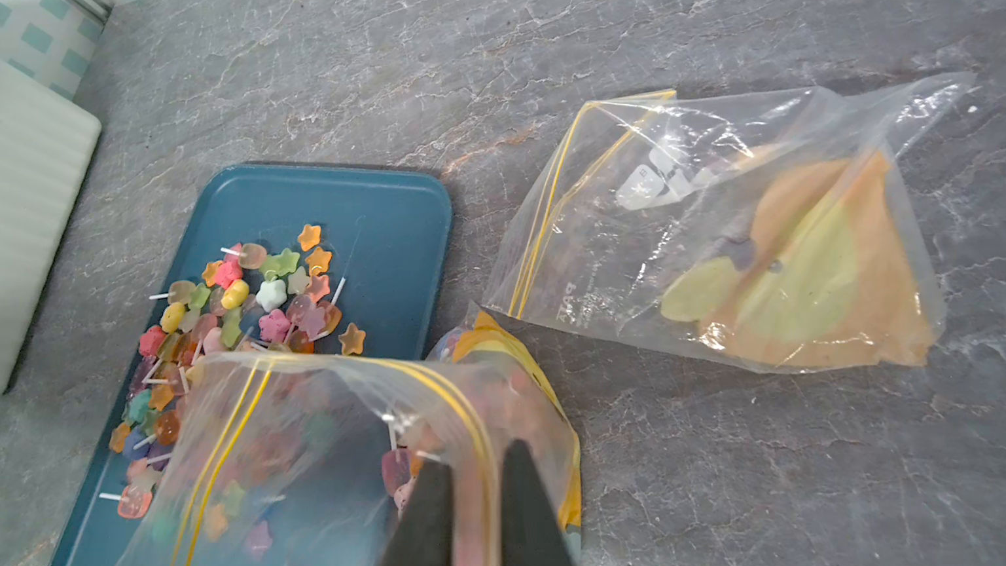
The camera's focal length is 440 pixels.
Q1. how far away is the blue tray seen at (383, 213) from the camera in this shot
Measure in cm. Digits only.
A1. 36

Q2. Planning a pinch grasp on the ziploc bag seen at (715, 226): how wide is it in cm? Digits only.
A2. 16

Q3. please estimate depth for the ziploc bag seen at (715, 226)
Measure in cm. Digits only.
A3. 27

